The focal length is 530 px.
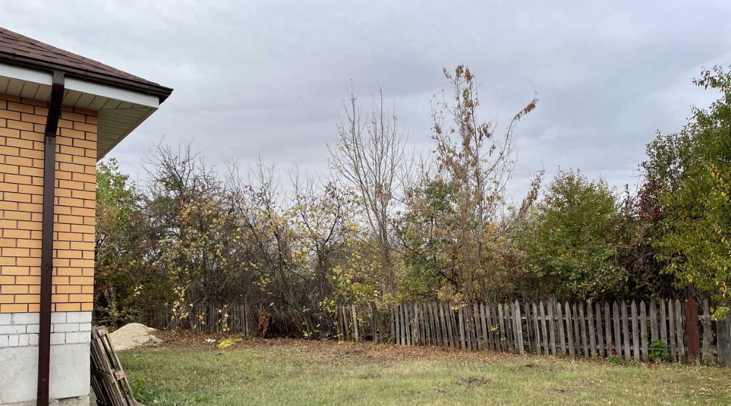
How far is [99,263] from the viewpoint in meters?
19.8

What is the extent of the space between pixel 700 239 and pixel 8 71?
27.8 ft

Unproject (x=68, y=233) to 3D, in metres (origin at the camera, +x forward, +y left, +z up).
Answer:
(5.25, 2.91, -0.29)

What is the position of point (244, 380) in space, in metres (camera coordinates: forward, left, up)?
(8.78, 1.98, -2.91)

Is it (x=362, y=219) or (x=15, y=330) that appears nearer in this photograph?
(x=15, y=330)

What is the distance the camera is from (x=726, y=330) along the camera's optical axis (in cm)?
954

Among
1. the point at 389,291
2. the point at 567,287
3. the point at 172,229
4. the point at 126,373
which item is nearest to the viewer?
the point at 126,373

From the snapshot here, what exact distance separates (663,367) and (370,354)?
5819mm

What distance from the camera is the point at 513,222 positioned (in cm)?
1260

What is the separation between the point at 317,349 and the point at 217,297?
5.64m

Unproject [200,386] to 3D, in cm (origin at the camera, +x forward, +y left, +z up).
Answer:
(819, 253, -281)

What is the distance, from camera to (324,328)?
15562 mm

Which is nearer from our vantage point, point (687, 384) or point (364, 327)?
point (687, 384)

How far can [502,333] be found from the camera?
12.1m

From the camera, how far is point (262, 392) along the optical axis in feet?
25.1

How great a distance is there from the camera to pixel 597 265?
11.4 meters

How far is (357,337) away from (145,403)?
8.39 metres

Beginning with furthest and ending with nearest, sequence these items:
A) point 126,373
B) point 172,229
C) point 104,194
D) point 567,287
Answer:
point 104,194 → point 172,229 → point 567,287 → point 126,373

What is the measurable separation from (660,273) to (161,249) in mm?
15103

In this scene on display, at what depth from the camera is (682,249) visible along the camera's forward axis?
26.7 ft

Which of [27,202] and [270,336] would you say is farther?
[270,336]

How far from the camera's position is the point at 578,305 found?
1223cm

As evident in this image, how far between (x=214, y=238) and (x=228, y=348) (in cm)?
431
